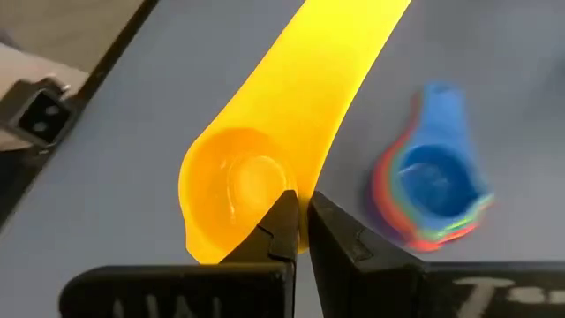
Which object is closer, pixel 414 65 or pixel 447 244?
pixel 447 244

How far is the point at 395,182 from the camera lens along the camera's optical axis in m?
0.202

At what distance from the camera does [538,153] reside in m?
0.267

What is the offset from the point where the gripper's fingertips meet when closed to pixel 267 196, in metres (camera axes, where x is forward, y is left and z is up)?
(0.016, 0.017, 0.002)

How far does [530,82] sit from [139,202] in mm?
396

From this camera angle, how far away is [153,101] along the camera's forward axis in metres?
0.276

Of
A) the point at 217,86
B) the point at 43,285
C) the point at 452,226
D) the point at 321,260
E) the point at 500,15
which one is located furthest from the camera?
the point at 500,15

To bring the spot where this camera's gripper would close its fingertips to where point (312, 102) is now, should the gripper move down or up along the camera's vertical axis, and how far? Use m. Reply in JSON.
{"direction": "up", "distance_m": 0.042}

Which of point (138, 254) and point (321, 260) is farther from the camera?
point (138, 254)

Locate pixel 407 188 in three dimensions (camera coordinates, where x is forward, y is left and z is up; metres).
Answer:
(0.212, -0.092, -0.022)

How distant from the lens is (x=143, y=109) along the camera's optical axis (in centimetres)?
27.3

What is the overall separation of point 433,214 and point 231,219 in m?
0.147

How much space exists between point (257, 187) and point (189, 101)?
18.2 cm

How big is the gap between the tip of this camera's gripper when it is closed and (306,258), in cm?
13.5

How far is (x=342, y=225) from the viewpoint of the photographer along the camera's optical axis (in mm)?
77

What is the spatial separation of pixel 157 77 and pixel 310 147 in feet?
0.756

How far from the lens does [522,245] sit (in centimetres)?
23.6

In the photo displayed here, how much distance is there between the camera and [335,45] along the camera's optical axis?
135 mm

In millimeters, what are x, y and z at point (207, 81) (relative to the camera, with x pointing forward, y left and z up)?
(286, 73, 75)

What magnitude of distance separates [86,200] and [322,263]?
0.775 feet

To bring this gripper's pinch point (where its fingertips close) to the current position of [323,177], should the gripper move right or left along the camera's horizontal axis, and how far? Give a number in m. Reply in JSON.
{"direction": "right", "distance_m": 0.026}

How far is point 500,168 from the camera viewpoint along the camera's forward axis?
26.1 cm

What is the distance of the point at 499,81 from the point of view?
0.295 m

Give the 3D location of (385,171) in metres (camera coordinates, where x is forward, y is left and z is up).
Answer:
(0.211, -0.075, -0.010)

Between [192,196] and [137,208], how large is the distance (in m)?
0.148

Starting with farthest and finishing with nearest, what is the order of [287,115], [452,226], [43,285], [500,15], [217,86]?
[500,15]
[217,86]
[43,285]
[452,226]
[287,115]

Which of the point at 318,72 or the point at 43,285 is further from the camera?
the point at 43,285
